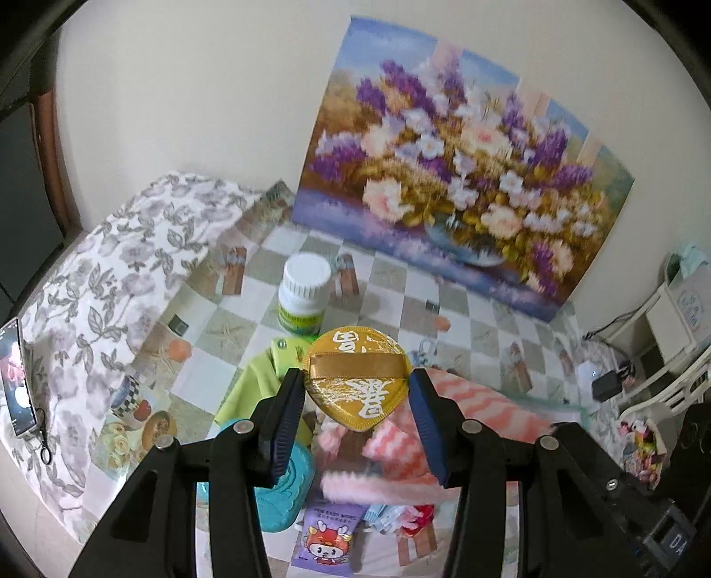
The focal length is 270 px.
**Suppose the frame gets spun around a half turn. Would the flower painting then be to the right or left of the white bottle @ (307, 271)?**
left

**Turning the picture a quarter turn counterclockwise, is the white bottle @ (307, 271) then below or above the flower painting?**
below

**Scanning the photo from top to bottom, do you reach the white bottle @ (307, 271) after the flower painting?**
yes

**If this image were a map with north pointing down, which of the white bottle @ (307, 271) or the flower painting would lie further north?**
the white bottle

